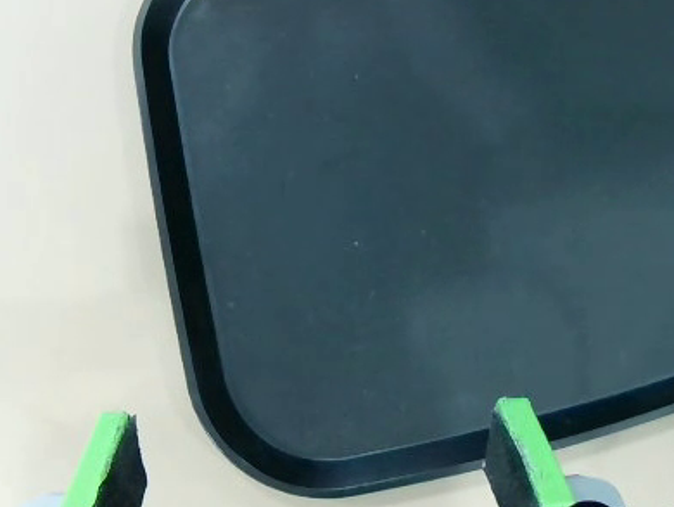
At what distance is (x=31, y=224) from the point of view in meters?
0.284

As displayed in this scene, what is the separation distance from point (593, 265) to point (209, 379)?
0.588 feet

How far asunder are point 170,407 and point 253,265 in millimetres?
76

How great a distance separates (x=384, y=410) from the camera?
26.8 centimetres

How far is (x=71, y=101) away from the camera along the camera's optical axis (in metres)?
0.289

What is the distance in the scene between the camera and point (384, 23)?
0.928 feet

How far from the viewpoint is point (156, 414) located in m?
0.275

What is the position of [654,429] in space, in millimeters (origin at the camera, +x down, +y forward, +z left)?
(84, 267, -153)

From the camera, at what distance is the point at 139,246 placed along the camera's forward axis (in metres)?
0.282

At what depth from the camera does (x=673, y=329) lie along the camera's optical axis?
0.266 meters

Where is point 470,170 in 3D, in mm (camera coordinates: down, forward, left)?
(-37, 275, -60)

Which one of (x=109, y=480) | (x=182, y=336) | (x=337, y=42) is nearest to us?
(x=109, y=480)

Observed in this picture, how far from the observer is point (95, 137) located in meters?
0.287

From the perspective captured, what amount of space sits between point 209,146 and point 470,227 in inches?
4.86

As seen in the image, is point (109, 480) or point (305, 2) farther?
point (305, 2)

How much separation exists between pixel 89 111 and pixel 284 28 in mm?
105

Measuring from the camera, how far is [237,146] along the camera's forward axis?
0.917ft

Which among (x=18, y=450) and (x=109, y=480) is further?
(x=18, y=450)

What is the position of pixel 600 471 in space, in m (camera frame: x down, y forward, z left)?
(0.102, 0.266, -0.125)

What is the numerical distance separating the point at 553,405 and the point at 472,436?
1.56 inches

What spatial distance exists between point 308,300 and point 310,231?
0.030 m

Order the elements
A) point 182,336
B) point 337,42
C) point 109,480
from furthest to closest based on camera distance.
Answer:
point 337,42 > point 182,336 > point 109,480
